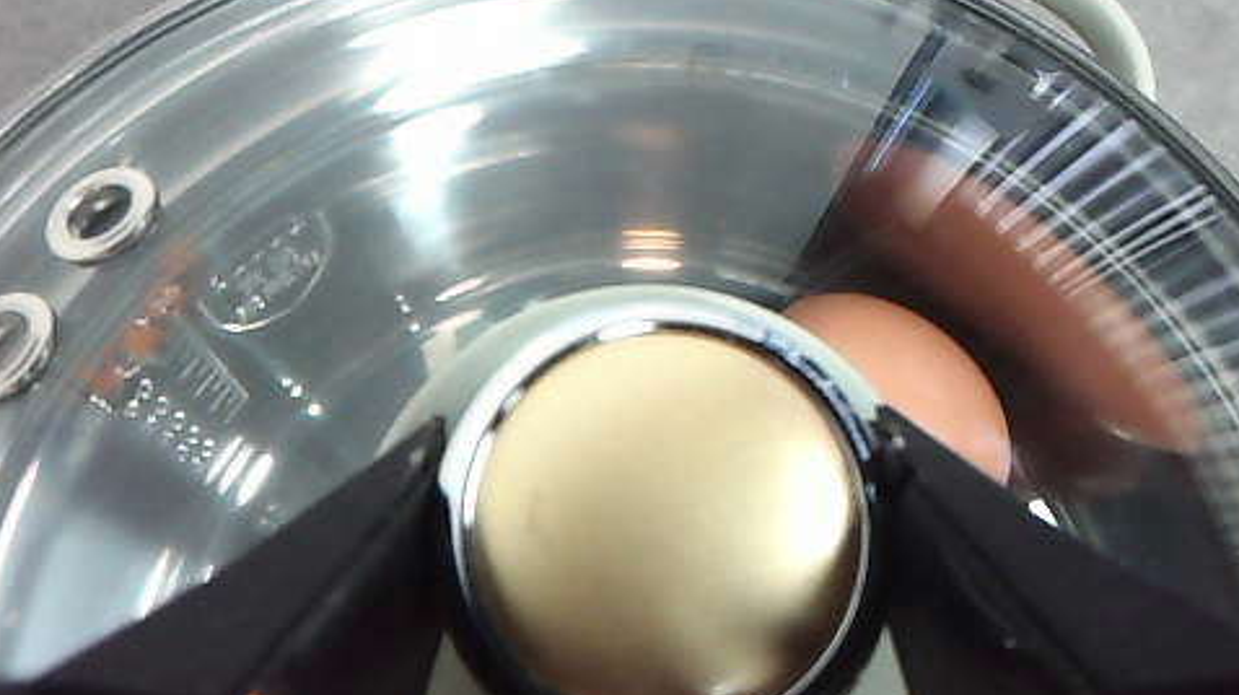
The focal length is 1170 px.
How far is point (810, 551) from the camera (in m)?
0.105
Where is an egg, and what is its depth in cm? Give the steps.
Location: (911, 361)
Edges: (831, 293), (1009, 448)
Size in the image = sqrt((1009 - 831)**2 + (448 - 293)**2) = 236 px
Real size ~ 4.5 cm
Distance from the camera = focal length * real size / size in the image = 1170 * 4.5 / 236 = 22.3 cm
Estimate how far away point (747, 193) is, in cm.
22.1
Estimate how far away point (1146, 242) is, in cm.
20.4
